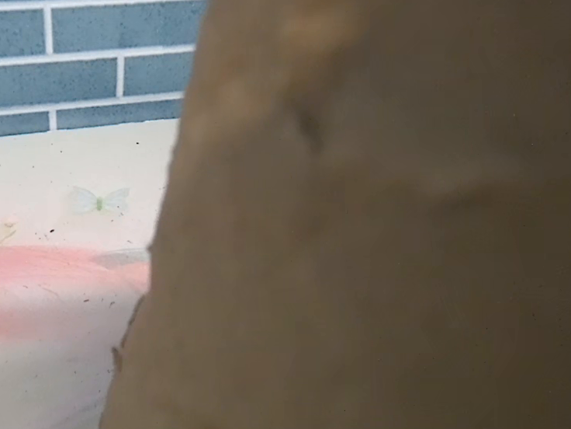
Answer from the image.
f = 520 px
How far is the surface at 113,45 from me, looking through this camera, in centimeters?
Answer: approx. 44.2 centimeters
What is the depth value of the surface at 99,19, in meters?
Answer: approx. 0.425 meters
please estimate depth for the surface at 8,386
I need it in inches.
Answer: approx. 8.1 inches
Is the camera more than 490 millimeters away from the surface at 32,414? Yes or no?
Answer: no
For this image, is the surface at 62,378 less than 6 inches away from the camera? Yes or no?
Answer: no
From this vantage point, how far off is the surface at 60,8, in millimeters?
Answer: approx. 402 millimeters
